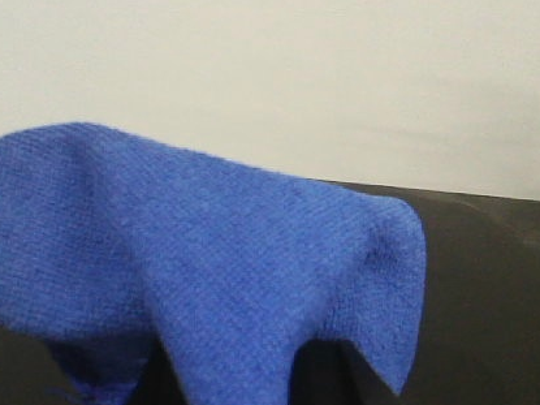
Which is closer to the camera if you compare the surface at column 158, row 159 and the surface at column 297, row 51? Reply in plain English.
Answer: The surface at column 158, row 159 is closest.
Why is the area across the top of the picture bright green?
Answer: It isn't green; the area across the top is a pale off-white.
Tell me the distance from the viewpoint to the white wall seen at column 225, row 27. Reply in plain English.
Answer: Approximately 78.3 centimeters.
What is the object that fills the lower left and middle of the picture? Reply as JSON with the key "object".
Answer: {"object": "blue cloth"}
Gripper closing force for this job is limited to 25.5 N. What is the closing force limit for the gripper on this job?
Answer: 25.5 N
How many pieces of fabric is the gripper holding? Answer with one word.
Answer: One
